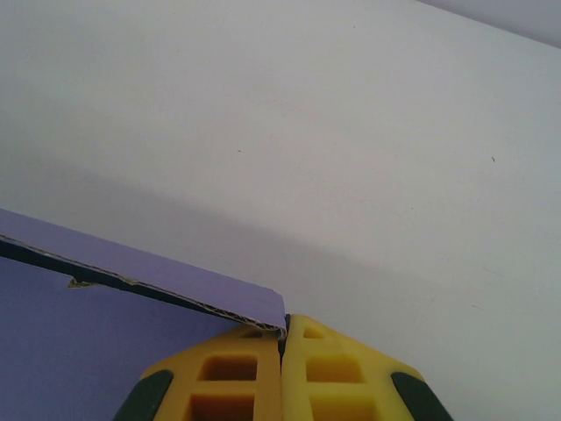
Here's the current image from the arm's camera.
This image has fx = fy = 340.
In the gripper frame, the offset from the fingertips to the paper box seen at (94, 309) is 108 millimeters to the left, 62 millimeters down and 80 millimeters forward.
